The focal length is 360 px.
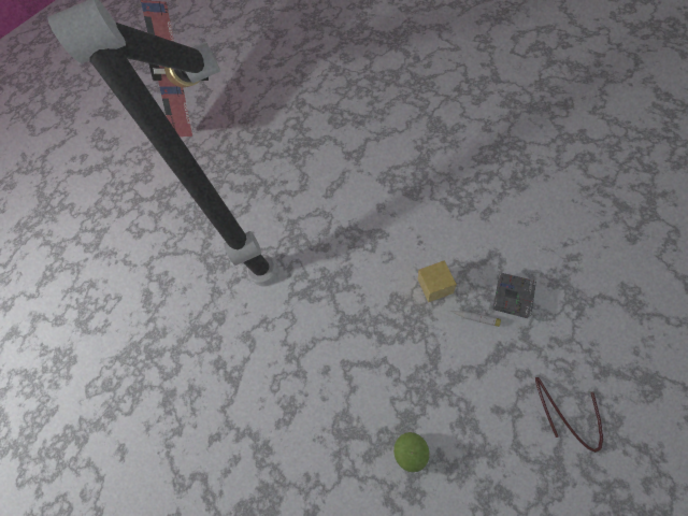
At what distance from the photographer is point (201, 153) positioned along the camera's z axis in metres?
1.084

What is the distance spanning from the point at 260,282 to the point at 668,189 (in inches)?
37.56

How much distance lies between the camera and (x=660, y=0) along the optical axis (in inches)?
41.79

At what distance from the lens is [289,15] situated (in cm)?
132.0

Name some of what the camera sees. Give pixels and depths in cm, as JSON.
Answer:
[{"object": "block", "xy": [436, 281], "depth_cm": 73.7}, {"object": "marker", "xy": [478, 317], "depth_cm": 73.4}, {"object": "box", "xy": [515, 296], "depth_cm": 72.8}]

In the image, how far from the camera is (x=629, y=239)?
77.2cm

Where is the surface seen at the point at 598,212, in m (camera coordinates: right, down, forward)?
(0.579, -0.104, 0.809)

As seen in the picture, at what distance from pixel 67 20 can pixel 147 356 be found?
2.183 ft

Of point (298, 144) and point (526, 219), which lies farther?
point (298, 144)

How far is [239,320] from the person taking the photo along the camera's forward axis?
2.724 ft

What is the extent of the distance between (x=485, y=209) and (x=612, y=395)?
44.9cm

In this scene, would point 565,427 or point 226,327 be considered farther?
point 226,327

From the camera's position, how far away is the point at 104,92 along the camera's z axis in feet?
4.236

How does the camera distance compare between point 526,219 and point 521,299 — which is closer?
point 521,299

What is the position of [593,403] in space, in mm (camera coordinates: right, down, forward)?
(457, 266, 649)

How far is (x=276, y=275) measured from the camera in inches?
33.52

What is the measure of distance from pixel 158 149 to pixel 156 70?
37.2 cm

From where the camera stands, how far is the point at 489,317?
2.397 ft
